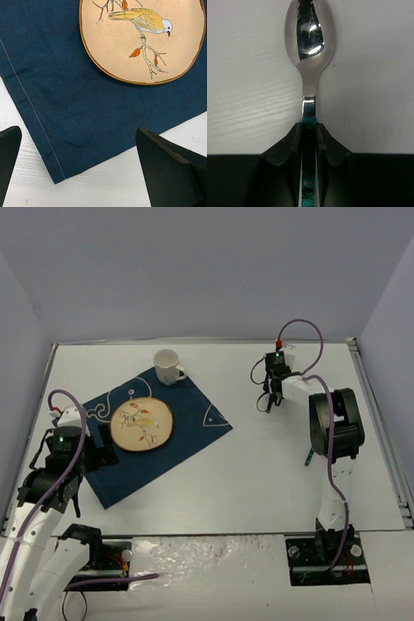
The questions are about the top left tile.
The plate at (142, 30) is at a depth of 30.3 cm.
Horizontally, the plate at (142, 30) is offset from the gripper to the right.
